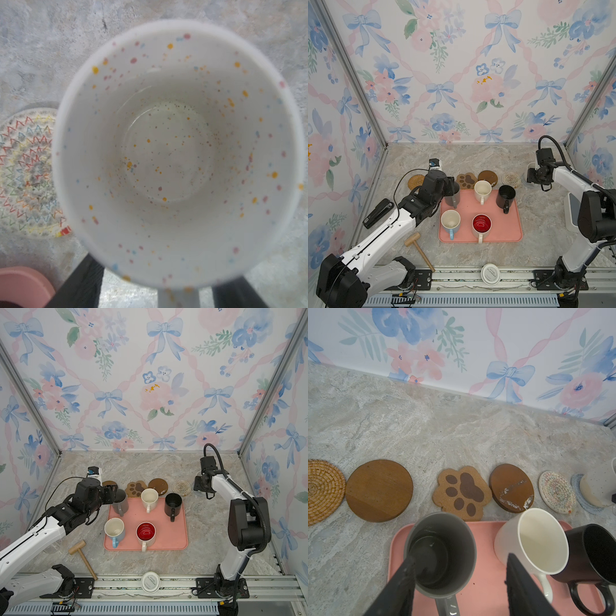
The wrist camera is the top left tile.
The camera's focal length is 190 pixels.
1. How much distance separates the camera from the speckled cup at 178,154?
About 6.1 inches
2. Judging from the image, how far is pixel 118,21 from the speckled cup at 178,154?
About 4.8 inches
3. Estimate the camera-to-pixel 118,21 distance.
About 6.6 inches
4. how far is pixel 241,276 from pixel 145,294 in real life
About 5.1 inches
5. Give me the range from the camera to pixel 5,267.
About 7.0 inches
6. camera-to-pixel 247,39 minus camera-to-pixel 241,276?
About 3.6 inches
